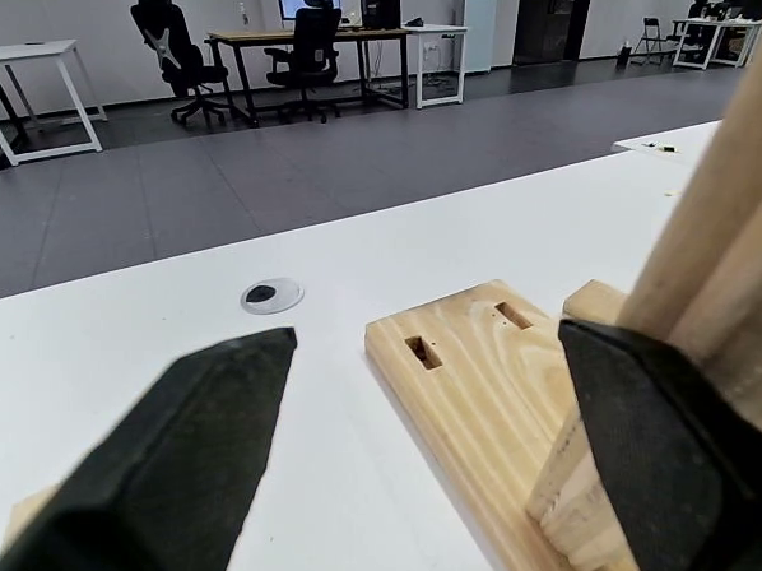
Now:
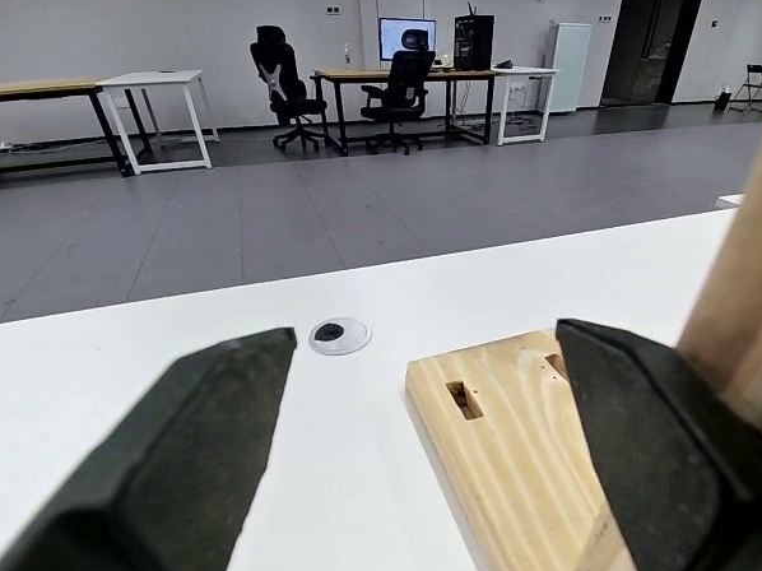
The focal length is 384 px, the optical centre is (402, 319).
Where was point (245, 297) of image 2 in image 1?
[163, 272]
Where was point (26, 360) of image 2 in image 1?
out of view
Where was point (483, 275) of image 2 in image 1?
[412, 228]
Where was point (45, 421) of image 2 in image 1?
out of view
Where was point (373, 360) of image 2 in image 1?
[312, 317]
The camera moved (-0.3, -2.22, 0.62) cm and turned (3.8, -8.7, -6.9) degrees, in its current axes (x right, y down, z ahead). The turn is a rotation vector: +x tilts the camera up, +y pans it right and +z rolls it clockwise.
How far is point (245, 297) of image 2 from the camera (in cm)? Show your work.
Match in image 1: (163, 272)
Lens distortion: small
Without the rotation = (163, 272) rotated by (-3.8, 8.7, 6.9) degrees = (244, 278)
Disparity in y = 278 - 297 = -19 px
Pixels from centre = 278 - 319 = -41 px
Depth = (focal length × move down - pixels from centre × move ahead) / disparity = (384 × (-2.22) - (-41) × 0.62) / (-19) = (-852.48 - (-25.42)) / (-19) = -827.06 / (-19) = 43.5 cm
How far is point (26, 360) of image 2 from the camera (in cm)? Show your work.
Match in image 1: out of view, so can't triangulate
Estimated depth ≈ 35.7 cm
